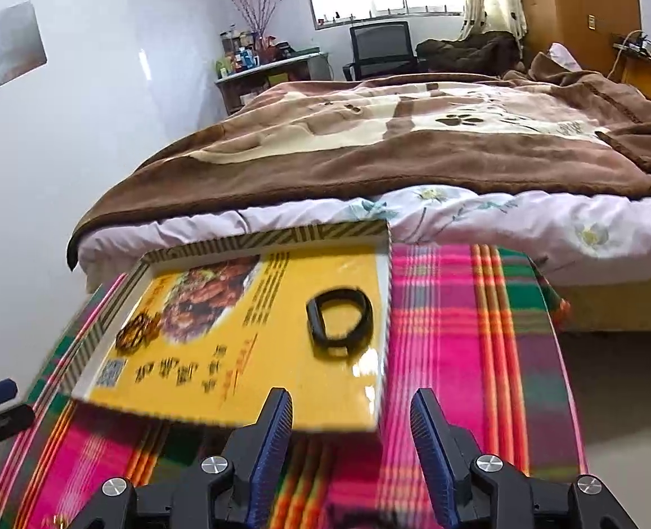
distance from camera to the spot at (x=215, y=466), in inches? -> Somewhere near 3in.
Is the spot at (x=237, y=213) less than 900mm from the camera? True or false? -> true
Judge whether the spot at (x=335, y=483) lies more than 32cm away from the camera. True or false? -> false
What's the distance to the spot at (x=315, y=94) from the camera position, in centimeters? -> Maybe 151cm.
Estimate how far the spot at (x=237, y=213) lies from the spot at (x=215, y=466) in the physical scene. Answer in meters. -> Around 0.61m, point to point.
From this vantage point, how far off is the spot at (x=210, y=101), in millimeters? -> Around 2217mm.
